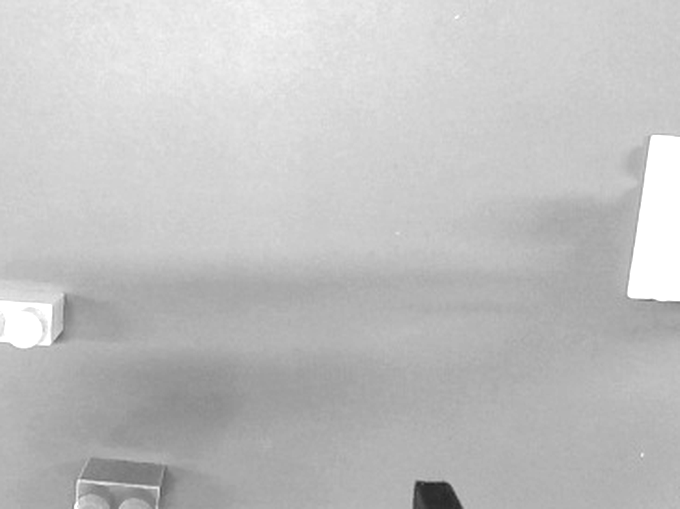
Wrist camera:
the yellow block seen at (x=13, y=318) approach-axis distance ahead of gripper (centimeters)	34
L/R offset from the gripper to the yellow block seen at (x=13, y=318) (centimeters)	left: 16
